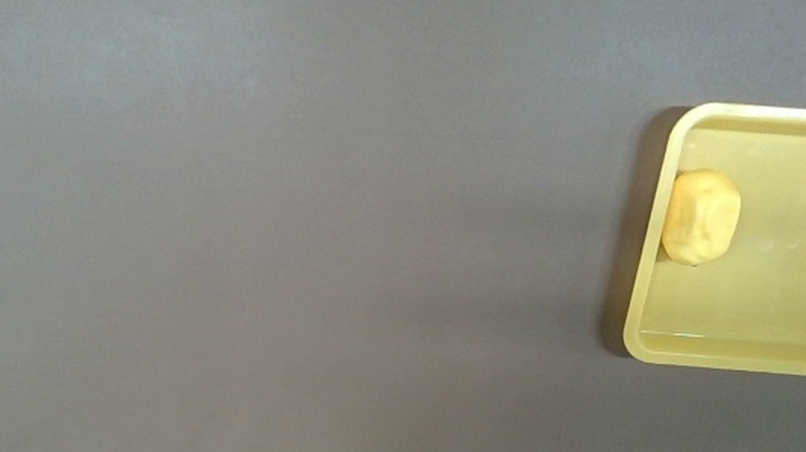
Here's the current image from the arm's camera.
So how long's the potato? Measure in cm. about 9.1 cm
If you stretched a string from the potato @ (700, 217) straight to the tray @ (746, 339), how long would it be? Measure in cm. about 17.0 cm
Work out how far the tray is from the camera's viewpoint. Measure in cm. about 61.9 cm
